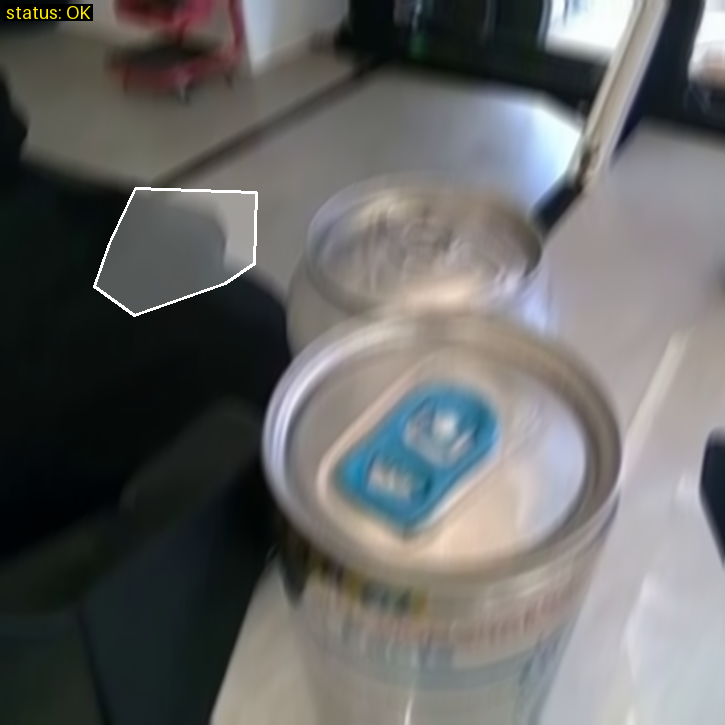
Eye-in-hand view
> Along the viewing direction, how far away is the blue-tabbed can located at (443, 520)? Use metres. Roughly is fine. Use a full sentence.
The image puts the blue-tabbed can located at (443, 520) at a depth of 0.08 m.
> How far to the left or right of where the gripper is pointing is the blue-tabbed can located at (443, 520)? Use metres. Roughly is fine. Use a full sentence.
To line the gripper up with the blue-tabbed can located at (443, 520), it needs to move 0.01 m left.
